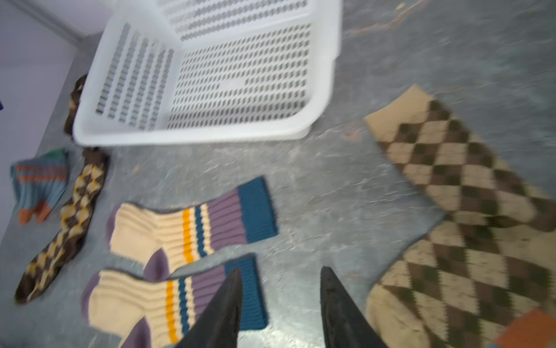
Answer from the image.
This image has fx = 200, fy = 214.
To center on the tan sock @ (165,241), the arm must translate left.
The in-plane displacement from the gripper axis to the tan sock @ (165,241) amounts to 176 mm to the left and 136 mm down.
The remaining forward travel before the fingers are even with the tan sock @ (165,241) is 156 mm.
